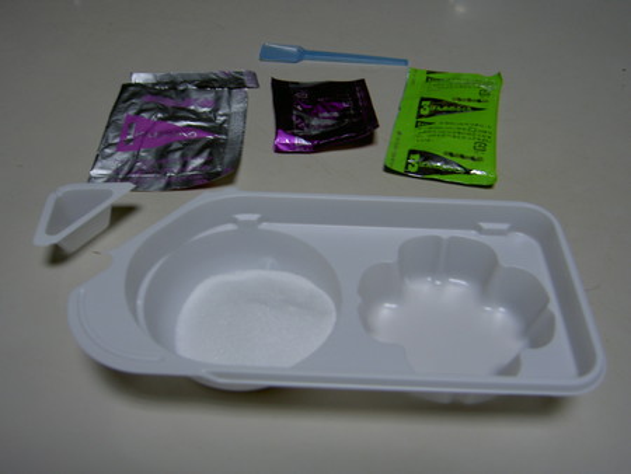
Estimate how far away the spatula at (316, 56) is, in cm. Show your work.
Opposite edges: (259, 52), (408, 64)
Physical span ≈ 7.8 cm
Apparent span = √((408 - 259)² + (64 - 52)²) = 149 px
Focal length ≈ 620 px
Depth = focal length · physical span / apparent span = 620 · 7.8 / 149 = 32.5 cm
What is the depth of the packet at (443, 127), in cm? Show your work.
Opposite edges: (443, 72), (443, 182)
Physical span ≈ 5.0 cm
Apparent span = 182 - 72 = 110 px
Depth = focal length · physical span / apparent span = 620 · 5.0 / 110 = 28.2 cm
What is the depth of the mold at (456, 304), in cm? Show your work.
Opposite edges: (361, 314), (553, 315)
Physical span ≈ 5.8 cm
Apparent span = √((553 - 361)² + (315 - 314)²) = 192 px
Depth = focal length · physical span / apparent span = 620 · 5.8 / 192 = 18.7 cm
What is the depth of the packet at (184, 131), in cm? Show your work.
Opposite edges: (88, 180), (255, 73)
Physical span ≈ 8.8 cm
Apparent span = √((255 - 88)² + (180 - 73)²) = 198 px
Depth = focal length · physical span / apparent span = 620 · 8.8 / 198 = 27.6 cm
